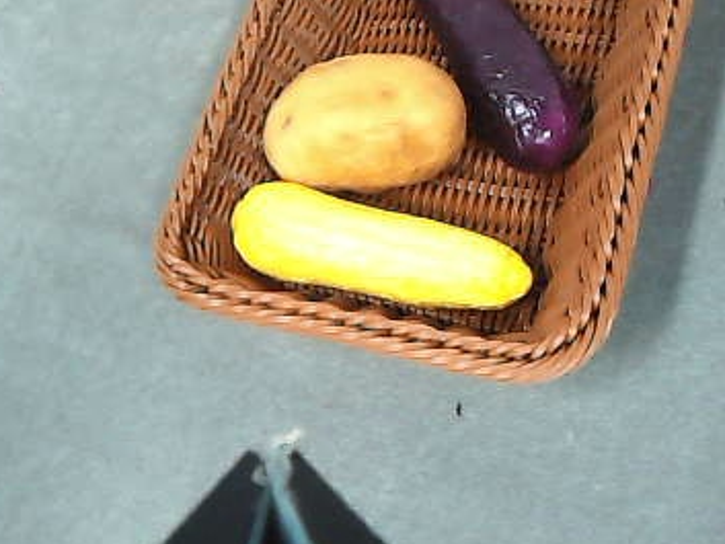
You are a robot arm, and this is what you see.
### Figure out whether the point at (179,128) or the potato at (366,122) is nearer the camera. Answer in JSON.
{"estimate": "potato at (366,122)"}

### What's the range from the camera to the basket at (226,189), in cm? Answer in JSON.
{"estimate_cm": 42.3}

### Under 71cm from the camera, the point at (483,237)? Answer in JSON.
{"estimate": true}

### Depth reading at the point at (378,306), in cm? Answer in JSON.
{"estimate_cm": 41.3}

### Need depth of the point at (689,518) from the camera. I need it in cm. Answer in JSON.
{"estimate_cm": 37.1}

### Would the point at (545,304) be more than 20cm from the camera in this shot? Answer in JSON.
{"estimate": true}

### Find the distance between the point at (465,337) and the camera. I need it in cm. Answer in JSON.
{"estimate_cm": 35.3}

